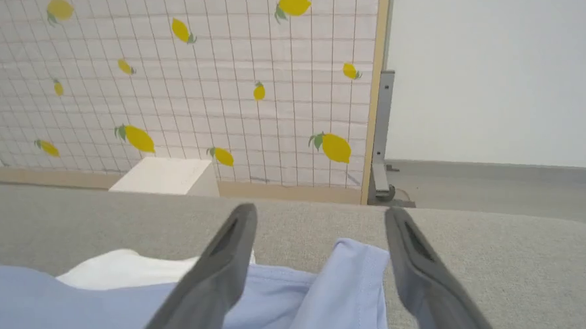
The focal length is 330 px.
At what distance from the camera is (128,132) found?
0.993m

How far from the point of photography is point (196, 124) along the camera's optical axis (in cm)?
94.1

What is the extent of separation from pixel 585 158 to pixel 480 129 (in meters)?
0.359

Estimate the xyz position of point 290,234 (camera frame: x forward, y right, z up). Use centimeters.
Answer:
(36.8, -0.2, -8.0)

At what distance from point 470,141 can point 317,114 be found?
1.694 ft

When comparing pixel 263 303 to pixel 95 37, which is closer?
pixel 263 303

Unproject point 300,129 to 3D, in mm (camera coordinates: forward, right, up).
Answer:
(895, 23, 96)

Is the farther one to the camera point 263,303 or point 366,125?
point 366,125

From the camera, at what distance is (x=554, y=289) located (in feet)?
0.941

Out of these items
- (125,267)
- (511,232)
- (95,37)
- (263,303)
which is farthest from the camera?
(95,37)

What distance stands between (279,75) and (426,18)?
413 millimetres

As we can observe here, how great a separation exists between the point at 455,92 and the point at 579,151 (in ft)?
1.497

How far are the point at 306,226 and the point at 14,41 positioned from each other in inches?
39.74

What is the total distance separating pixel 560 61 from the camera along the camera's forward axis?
2.771 ft

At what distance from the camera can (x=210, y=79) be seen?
2.842 feet

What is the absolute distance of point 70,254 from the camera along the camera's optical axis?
347 millimetres

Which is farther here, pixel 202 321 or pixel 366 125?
pixel 366 125

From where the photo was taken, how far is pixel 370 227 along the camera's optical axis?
14.78 inches

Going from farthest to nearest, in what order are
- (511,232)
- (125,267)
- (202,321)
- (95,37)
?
(95,37), (511,232), (125,267), (202,321)

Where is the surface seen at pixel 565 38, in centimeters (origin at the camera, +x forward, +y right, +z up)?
(81.5, 71.4, 33.2)

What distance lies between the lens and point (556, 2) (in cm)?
78.0

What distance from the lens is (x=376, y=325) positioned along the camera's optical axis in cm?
24.2

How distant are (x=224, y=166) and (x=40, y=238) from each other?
2.088 ft
